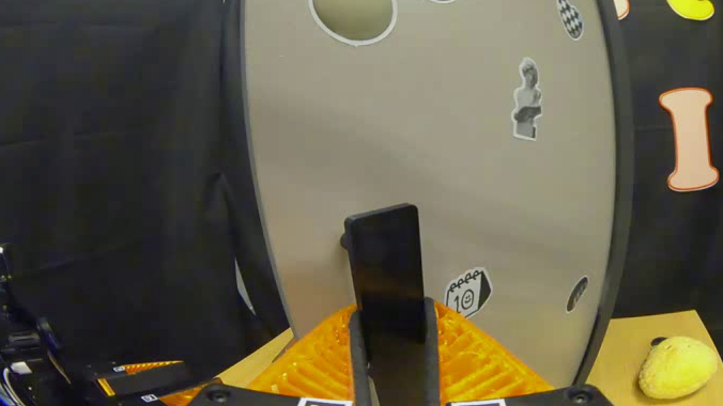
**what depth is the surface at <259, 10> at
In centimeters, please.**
Close to 11.3 centimeters.

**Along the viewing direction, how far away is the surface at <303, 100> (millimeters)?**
130 millimeters.

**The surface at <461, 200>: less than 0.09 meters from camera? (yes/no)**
No.

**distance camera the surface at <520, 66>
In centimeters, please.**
Roughly 18.8 centimeters from the viewpoint.

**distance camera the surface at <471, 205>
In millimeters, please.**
Roughly 183 millimeters from the viewpoint.

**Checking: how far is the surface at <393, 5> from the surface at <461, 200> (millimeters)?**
Best guess: 121 millimeters.

